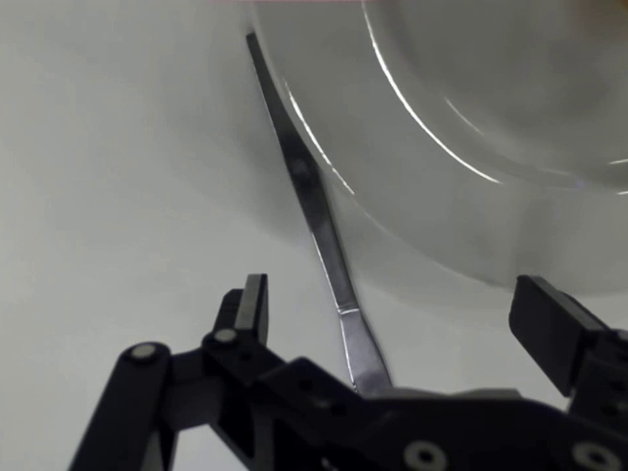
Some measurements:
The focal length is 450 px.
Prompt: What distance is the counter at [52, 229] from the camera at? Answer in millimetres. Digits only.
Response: 165

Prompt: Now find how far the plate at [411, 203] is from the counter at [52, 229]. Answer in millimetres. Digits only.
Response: 132

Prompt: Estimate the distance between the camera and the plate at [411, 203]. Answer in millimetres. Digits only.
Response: 155

